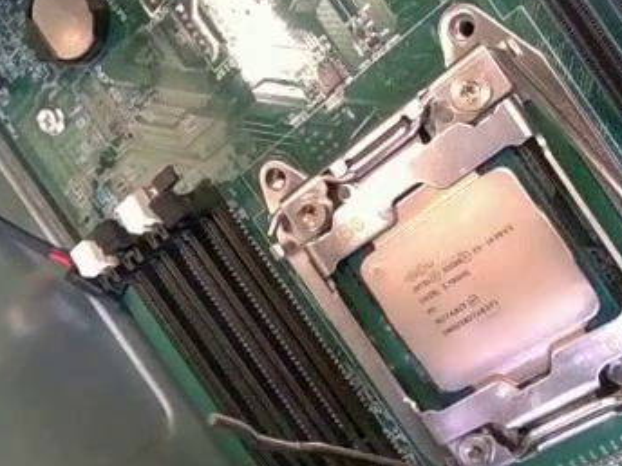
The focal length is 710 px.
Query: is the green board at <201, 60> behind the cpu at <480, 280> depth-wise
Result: yep
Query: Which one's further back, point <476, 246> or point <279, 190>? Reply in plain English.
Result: The more distant is point <279, 190>.
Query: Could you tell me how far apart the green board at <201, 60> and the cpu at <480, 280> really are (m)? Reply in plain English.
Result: ~0.087 m
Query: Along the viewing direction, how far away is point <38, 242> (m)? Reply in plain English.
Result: Maybe 0.195 m.
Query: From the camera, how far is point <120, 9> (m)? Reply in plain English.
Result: Its depth is about 0.188 m.
